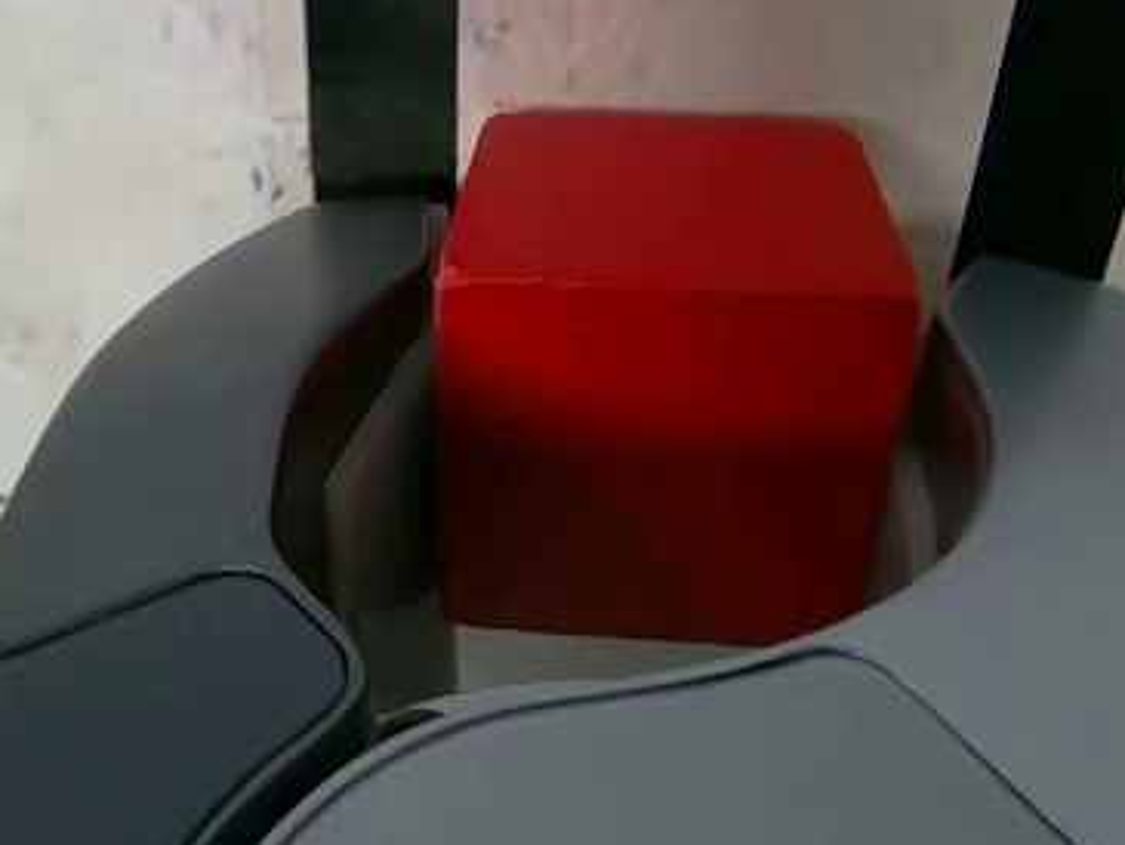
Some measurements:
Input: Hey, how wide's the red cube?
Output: approximately 3.9 centimeters
